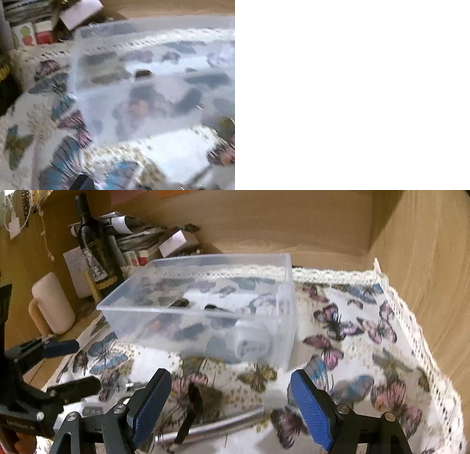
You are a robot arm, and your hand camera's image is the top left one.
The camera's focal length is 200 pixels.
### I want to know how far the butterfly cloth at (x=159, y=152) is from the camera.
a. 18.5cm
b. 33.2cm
a

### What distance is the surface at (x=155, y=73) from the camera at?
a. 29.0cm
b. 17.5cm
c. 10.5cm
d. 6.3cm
a

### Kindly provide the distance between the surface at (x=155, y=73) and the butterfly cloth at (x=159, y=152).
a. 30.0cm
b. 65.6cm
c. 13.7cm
c

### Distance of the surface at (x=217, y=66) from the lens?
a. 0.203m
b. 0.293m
b

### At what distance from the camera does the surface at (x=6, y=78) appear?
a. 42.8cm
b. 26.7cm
b

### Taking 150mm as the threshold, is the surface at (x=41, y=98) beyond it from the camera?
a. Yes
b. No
a

